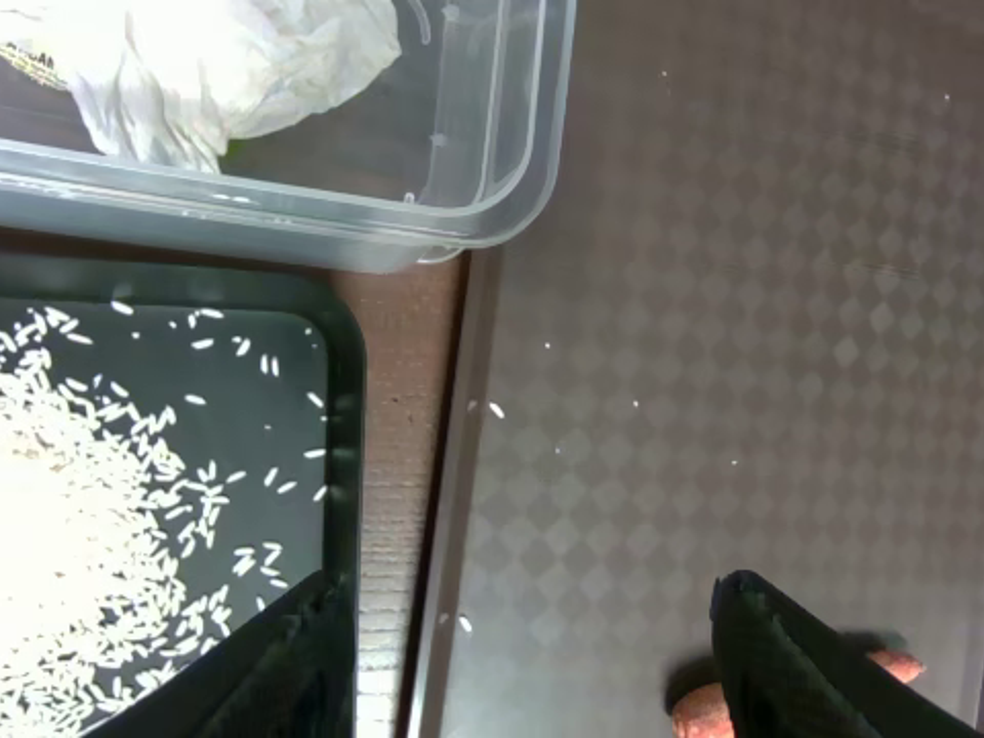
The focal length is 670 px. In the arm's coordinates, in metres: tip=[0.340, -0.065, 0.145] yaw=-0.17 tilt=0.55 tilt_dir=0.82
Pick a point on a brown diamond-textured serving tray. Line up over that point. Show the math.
Brown diamond-textured serving tray: at (763, 365)
Where the gripper would land: (391, 461)
Error right in the image ≈ 0.156 m
Error up in the image ≈ 0.035 m
Image right, in the arm's axes = (cos(yaw), sin(yaw)) = (cos(-0.17), sin(-0.17)) = (0.986, -0.169)
Image up, in the arm's axes = (-sin(yaw), cos(yaw)) = (0.169, 0.986)
Move = error right × image right + error up × image up = 0.156 × (0.986, -0.169) + 0.035 × (0.169, 0.986) = (0.160, 0.008) m
New position = tip + move = (0.340, -0.065) + (0.160, 0.008) = (0.500, -0.057) m
Length of the move = √(0.160² + 0.008²) = 0.160 m
Lined up before moving (within 0.02 m)? 0.160 ≥ 0.02, so no
